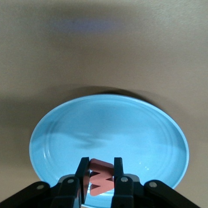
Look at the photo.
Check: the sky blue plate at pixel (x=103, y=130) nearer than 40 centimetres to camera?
Yep
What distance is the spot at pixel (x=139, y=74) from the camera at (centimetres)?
17.6 centimetres
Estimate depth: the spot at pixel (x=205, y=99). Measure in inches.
7.2 inches
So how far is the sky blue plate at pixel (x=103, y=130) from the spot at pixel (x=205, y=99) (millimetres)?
124 millimetres
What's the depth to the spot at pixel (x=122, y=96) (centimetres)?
16.2 centimetres
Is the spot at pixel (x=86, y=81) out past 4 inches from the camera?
Yep
